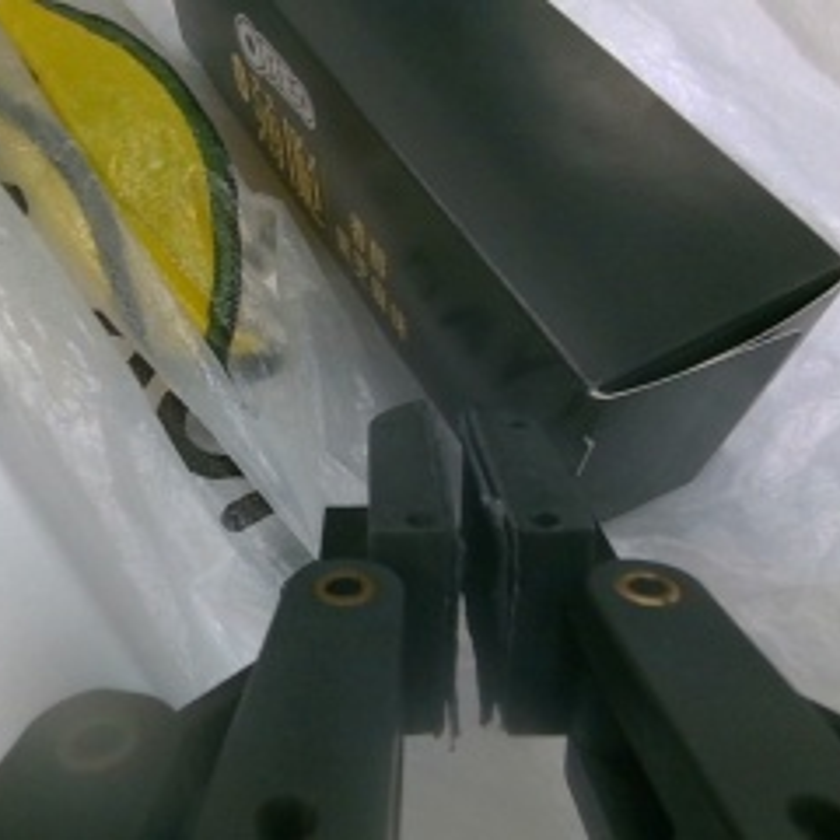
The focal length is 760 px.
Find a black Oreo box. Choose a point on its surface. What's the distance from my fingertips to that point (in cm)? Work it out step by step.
Where the fingertips would meet: at (440, 463), depth ≈ 11.2 cm
Black Oreo box: at (596, 281), depth ≈ 12.0 cm
Ahead = object depth − fingertip depth = 12.0 − 11.2 = 0.8 cm
Right of the fingertips ≈ 2.5 cm
Down from the fingertips ≈ -2.8 cm
Total distance = √(ahead² + right² + down²) = √(0.8² + 2.5² + (-2.8)²) = 3.8 cm
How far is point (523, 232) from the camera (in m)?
0.12
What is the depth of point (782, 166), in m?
0.20
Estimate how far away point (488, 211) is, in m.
0.12
